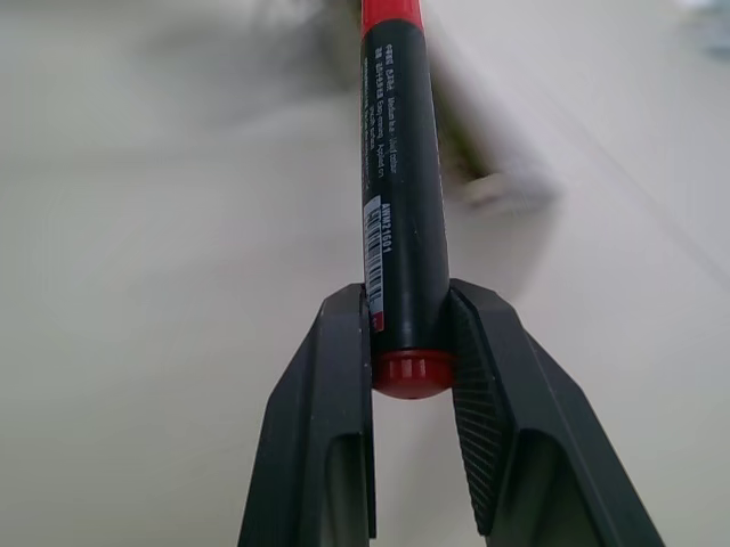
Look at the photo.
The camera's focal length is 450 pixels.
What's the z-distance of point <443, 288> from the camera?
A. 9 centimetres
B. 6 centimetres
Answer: A
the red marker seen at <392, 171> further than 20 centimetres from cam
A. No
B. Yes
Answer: A
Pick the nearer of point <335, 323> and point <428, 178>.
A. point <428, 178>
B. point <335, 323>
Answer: B
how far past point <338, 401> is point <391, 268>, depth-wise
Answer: 3 centimetres
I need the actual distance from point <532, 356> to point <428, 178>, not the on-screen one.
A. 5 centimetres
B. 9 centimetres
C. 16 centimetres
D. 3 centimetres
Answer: A
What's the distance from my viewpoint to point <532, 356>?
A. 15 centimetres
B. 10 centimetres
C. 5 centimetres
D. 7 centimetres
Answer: D
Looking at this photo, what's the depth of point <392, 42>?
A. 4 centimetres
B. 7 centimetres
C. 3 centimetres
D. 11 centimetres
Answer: D
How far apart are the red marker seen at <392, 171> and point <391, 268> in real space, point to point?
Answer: 2 centimetres
